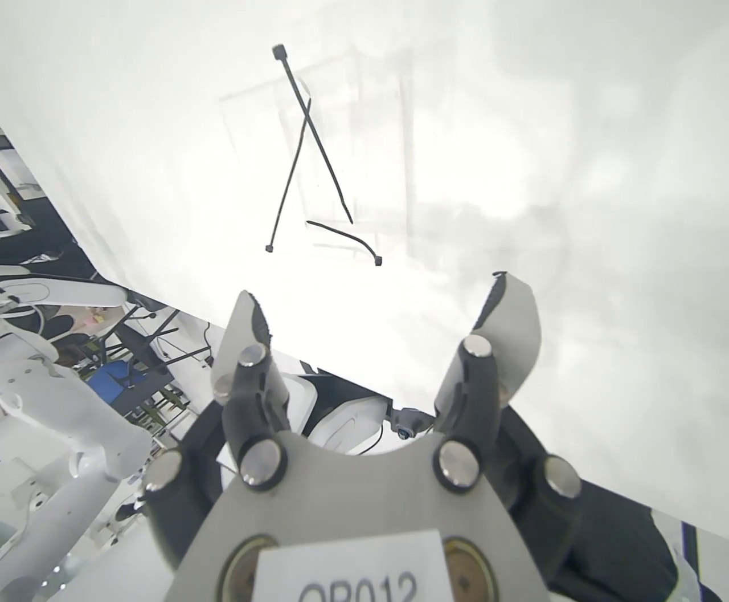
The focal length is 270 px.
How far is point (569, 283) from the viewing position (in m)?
0.14

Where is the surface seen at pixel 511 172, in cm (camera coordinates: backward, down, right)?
(-13.1, -5.8, 7.2)

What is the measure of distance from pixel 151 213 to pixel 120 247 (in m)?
0.18

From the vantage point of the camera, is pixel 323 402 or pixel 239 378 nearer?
pixel 239 378

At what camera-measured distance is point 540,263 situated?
0.472ft

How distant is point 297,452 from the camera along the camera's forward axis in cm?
6.1

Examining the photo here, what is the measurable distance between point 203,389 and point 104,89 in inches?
157.47

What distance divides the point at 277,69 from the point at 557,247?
0.647ft

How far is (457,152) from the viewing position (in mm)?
137

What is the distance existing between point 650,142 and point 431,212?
0.308ft

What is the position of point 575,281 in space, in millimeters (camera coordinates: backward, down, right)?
(-140, -3, 111)

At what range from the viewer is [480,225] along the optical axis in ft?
0.49

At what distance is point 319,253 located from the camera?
0.22 meters

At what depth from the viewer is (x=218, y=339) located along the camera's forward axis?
234.0 centimetres

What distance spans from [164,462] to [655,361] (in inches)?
8.78

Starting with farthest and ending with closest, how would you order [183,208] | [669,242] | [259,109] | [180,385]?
[180,385] → [183,208] → [259,109] → [669,242]

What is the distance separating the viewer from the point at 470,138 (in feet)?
0.43

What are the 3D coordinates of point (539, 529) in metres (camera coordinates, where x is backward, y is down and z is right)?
(-0.061, 0.058, 0.040)

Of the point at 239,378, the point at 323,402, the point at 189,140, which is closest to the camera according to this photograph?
the point at 239,378

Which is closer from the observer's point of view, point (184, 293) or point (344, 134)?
point (344, 134)

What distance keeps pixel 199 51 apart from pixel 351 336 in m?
0.25

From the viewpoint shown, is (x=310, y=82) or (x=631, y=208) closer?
(x=631, y=208)

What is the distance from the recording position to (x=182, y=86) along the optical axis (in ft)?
0.66
